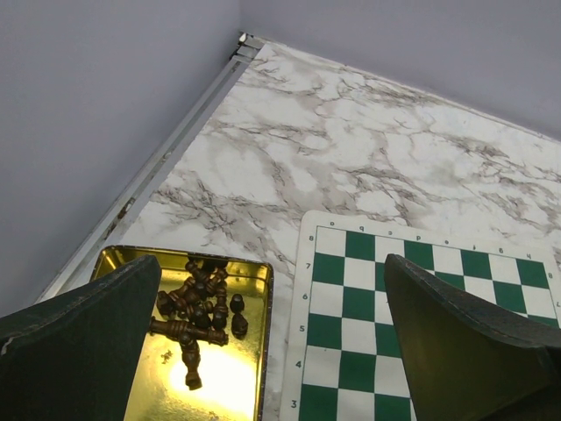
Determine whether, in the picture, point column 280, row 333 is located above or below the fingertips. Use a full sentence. In the picture, point column 280, row 333 is below the fingertips.
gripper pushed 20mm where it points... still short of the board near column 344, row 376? Yes.
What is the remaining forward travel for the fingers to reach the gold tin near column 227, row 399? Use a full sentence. Counting only the direction the gripper points, the gold tin is ahead of the jaw tips by 15mm.
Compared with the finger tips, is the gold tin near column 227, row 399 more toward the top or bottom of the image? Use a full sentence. The gold tin near column 227, row 399 is nearer the bottom of the image than the finger tips.
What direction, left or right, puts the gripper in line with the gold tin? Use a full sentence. In the photo, the gold tin is found to the left of the gripper.
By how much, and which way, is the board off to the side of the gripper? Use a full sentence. I need to move sideways to line up with the board, and the move is 63mm to the right.
